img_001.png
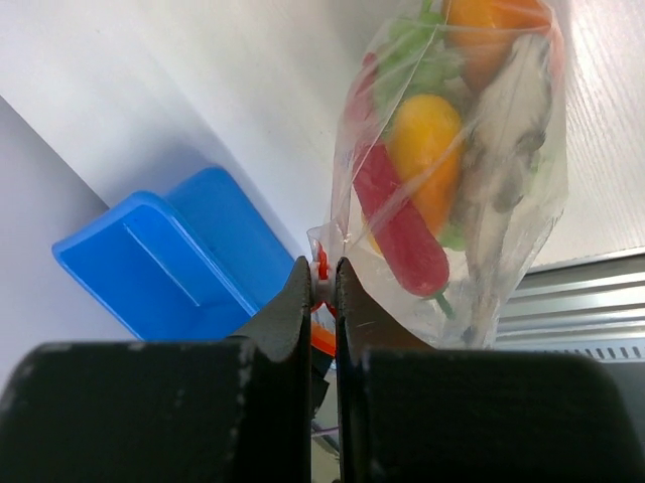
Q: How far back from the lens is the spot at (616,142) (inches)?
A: 12.3 in.
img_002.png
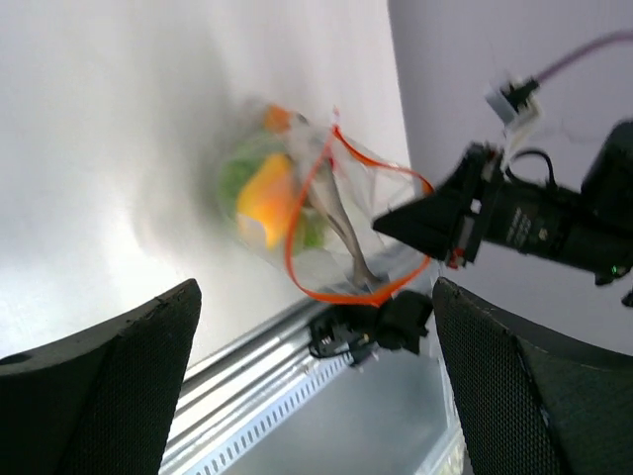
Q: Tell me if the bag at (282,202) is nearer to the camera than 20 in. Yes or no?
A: Yes.
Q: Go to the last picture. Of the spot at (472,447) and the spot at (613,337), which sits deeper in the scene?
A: The spot at (613,337).
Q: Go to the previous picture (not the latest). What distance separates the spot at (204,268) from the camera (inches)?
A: 26.6 in.
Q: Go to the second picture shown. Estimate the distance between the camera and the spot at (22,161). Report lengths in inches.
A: 12.9 in.
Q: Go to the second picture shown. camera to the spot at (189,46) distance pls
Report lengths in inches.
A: 16.7 in.
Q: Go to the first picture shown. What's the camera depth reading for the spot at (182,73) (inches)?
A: 17.3 in.
